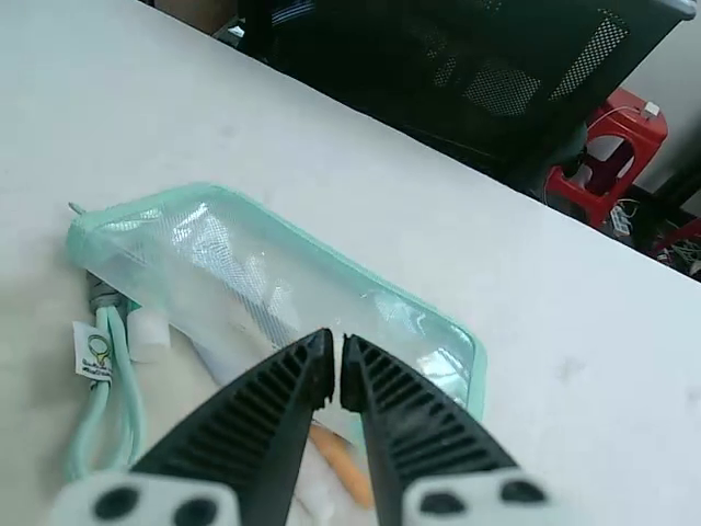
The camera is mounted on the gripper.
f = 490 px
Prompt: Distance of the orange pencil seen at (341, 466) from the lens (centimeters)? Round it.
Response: 25 cm

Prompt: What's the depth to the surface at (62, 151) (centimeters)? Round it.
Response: 32 cm

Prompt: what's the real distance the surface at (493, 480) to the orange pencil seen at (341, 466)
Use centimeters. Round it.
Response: 19 cm

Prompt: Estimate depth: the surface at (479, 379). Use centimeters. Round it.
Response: 32 cm

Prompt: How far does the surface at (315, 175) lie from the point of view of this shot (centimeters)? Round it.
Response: 39 cm

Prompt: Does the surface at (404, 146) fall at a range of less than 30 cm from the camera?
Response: No

